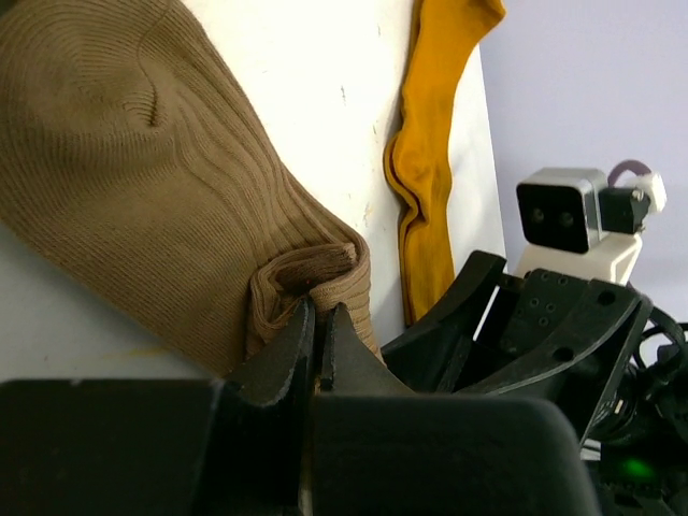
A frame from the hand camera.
Operator: Which way, and how far, should the hand shift sideways to be centered on the sock at (146,182)?
Robot: Left: 4.9 centimeters
Operator: Determine if the end effector, advanced 2 centimeters along its pointing direction, would still be short of the sock at (146,182). Reply YES or NO.
Robot: NO
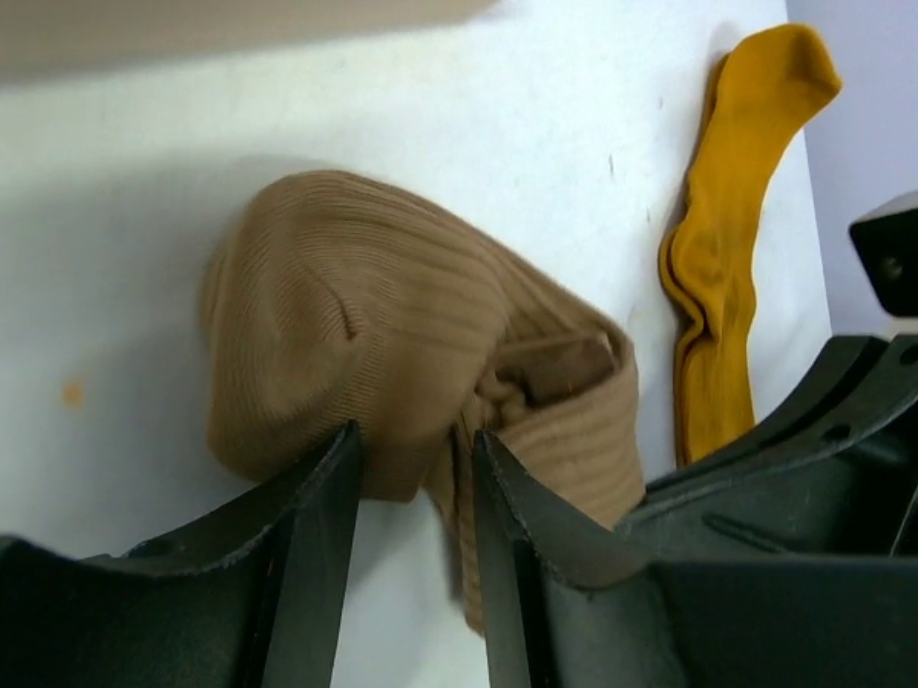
Operator: Which way, and how far, should the hand shift sideways to be centered on the mustard sock at (771,85)?
Robot: Right: 18.6 centimeters
Operator: Determine if the end effector, advanced 4.2 centimeters along its pointing direction, would still be short of the tan sock at (356,302). Reply YES or NO.
Robot: NO
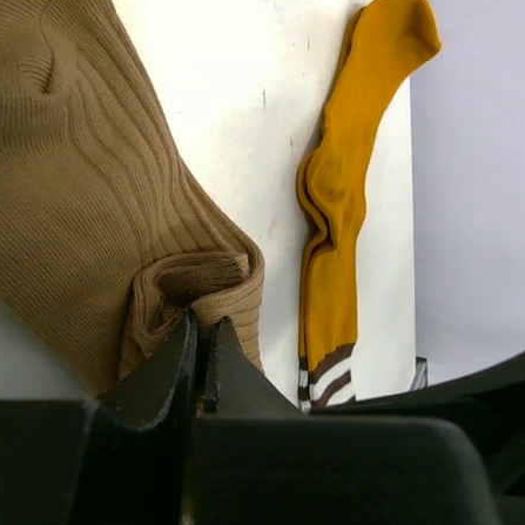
Operator: Which way, and how far, should the hand shift sideways to be centered on the sock at (8,118)?
Robot: Left: 4.7 centimeters
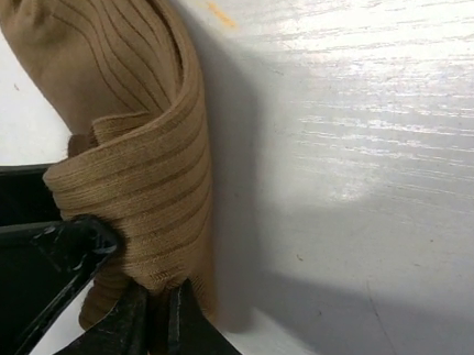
Operator: Which way, and how far, should the hand shift sideways to be centered on the tan sock?
Robot: Left: 2.3 centimeters
